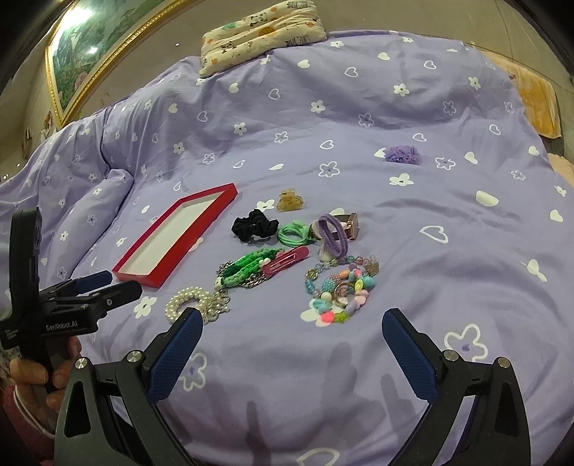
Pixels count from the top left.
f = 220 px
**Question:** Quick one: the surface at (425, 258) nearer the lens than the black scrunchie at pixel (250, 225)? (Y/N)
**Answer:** Y

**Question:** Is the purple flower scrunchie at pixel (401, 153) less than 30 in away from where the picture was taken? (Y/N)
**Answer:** Y

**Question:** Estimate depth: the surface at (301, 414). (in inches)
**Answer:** The depth is 5.0 in.

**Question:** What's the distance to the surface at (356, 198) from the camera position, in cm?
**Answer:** I'd estimate 32.5 cm.

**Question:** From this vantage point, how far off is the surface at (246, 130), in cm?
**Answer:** Somewhere near 60.3 cm.

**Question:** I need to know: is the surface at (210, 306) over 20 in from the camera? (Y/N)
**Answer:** N

